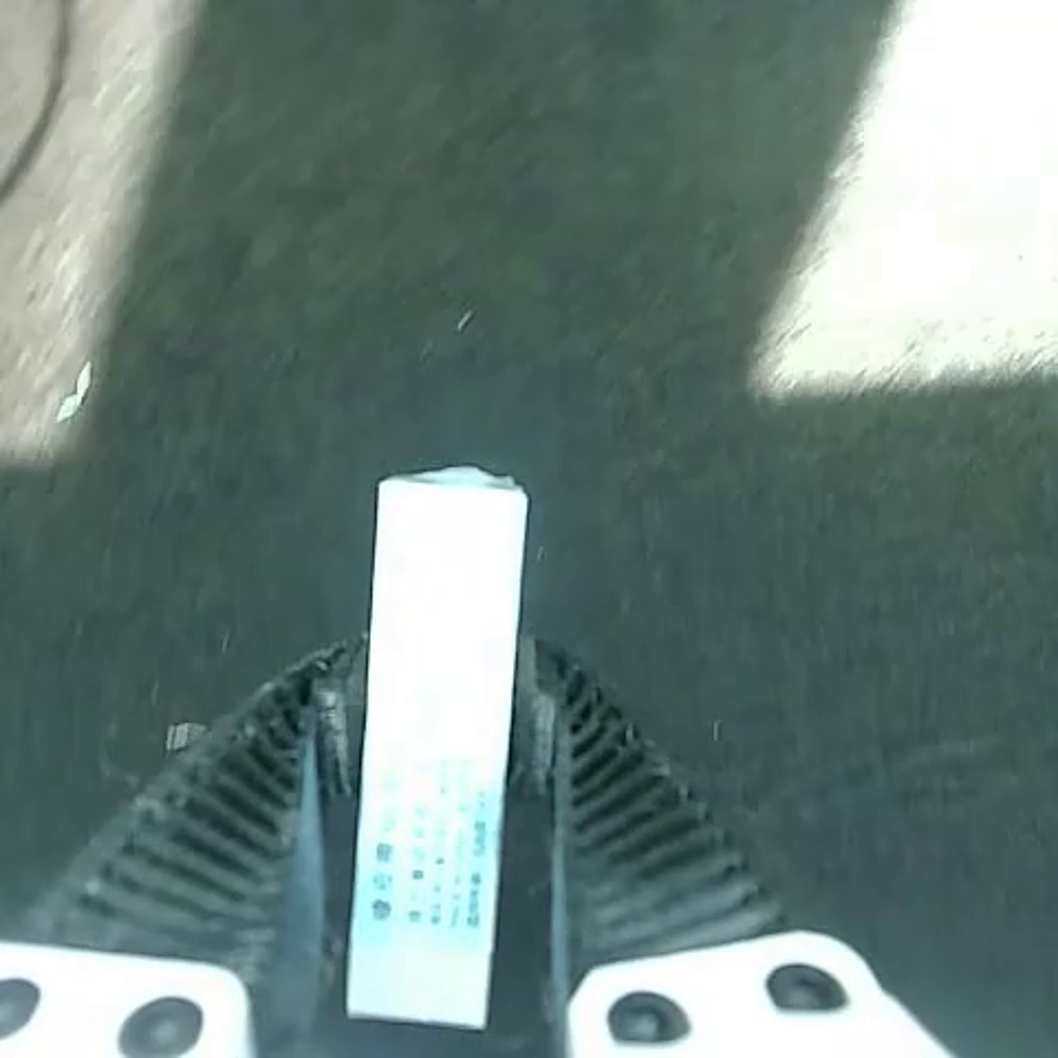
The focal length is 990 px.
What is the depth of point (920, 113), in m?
0.198
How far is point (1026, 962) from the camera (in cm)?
21.3
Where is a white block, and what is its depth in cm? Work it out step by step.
Position in the image: (446, 594)
Opposite edges: (363, 741), (509, 750)
Size in the image = √((509 − 363)² + (750 − 741)²) = 146 px
True size ≈ 1.8 cm
Depth = focal length × true size ÷ size in the image = 990 × 1.8 ÷ 146 = 12.2 cm
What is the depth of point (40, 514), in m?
0.209
